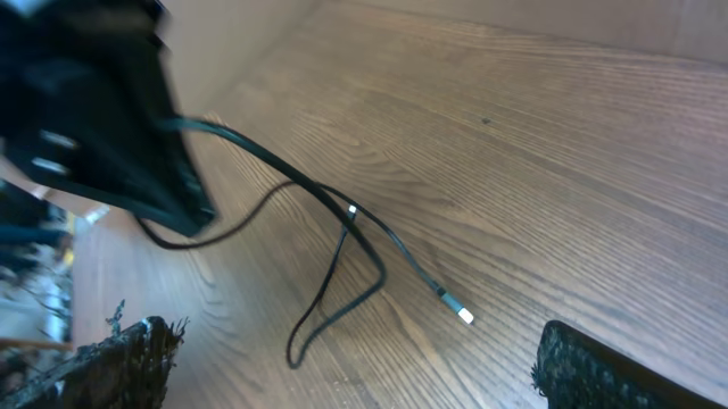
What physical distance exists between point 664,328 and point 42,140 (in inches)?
15.01

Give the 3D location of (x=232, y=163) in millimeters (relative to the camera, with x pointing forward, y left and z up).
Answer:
(670, 233, 72)

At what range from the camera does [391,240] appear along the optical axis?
41.4cm

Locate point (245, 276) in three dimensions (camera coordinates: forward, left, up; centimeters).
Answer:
(49.3, 15.5, -9.9)

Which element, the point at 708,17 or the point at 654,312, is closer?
the point at 654,312

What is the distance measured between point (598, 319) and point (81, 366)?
325mm

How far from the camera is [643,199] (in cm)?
31.4

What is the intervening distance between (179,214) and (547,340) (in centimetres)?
14.7

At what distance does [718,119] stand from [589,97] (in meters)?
0.107

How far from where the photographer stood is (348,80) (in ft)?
2.096

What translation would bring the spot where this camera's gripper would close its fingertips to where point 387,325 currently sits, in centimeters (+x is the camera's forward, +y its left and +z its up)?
(26.6, -2.6, -8.6)

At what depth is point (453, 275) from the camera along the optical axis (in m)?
0.357

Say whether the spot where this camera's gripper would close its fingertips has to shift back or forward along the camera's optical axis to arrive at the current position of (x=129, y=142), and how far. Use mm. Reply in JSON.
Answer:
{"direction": "forward", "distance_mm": 48}

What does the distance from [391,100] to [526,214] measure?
10.98 inches

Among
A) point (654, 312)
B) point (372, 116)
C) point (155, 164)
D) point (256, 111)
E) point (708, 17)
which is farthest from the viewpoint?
point (256, 111)

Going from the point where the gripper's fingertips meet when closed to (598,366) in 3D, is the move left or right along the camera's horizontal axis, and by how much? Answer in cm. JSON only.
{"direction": "right", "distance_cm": 4.6}

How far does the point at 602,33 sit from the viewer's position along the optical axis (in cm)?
41.6

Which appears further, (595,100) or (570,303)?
(595,100)

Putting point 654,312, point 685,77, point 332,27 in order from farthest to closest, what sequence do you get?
point 332,27 → point 685,77 → point 654,312

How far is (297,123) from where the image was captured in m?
0.641

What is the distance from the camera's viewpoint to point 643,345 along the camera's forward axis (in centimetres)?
26.1

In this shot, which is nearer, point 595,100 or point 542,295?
point 542,295

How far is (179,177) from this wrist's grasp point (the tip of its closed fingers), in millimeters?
109

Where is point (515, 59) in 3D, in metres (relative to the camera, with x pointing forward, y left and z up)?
(0.477, -0.202, 0.186)

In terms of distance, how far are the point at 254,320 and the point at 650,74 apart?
0.511 m

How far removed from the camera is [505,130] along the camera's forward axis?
423mm

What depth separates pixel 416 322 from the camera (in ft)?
1.146
